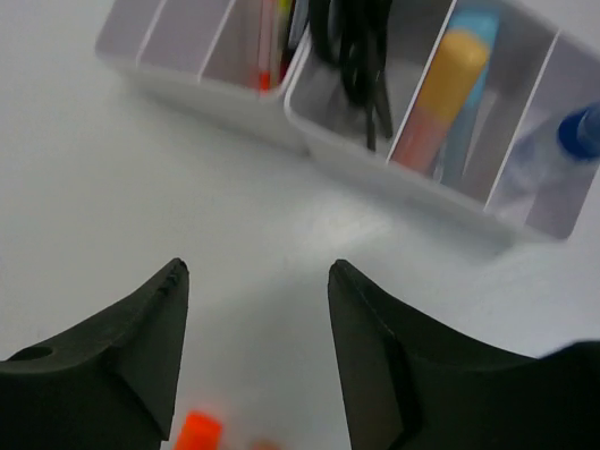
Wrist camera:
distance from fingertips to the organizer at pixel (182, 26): 6.6 inches.
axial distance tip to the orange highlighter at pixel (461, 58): 3.8 inches.
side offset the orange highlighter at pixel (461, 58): 3.5 inches to the right.
